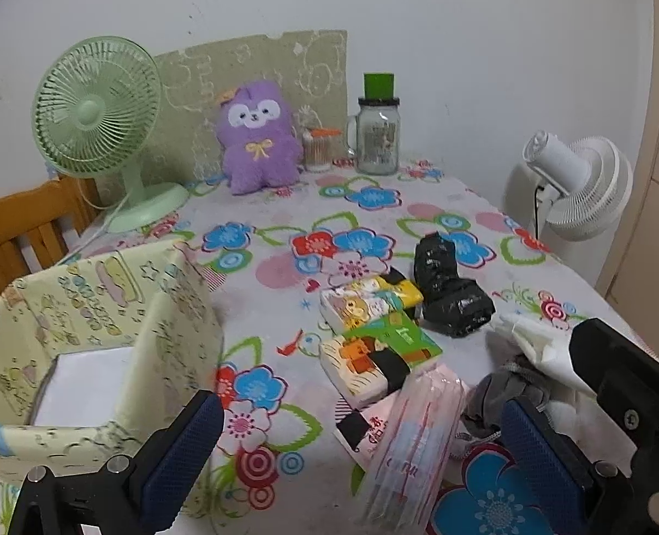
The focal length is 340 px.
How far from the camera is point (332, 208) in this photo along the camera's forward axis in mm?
469

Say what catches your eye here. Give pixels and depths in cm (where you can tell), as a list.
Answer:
- green desk fan (95, 118)
- small orange-lidded jar (318, 150): 59.2 cm
- green-lidded jar (379, 130): 53.6 cm
- purple plush (256, 134): 52.1 cm
- yellow patterned fabric box (83, 342): 23.6 cm
- pink wrapped pack (411, 451): 15.0 cm

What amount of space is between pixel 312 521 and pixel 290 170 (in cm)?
50.7

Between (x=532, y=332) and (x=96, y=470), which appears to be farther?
(x=532, y=332)

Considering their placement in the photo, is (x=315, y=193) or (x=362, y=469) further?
(x=315, y=193)

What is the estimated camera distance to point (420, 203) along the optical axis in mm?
470

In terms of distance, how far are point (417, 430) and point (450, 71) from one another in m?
0.728

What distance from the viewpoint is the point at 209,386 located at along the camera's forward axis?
0.676ft

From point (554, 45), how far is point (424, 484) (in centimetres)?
98.3

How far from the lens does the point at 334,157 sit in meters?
0.660

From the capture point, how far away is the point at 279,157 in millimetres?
535

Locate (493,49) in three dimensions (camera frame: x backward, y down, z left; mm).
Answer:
(-592, -520, -361)

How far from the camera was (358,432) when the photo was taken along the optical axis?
0.187m

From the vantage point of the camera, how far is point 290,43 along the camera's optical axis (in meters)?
0.542

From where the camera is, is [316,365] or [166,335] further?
[316,365]

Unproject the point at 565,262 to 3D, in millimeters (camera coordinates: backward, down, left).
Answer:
(-1009, -39, -857)

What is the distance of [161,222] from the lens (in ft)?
1.617

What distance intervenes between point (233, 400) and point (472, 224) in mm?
356
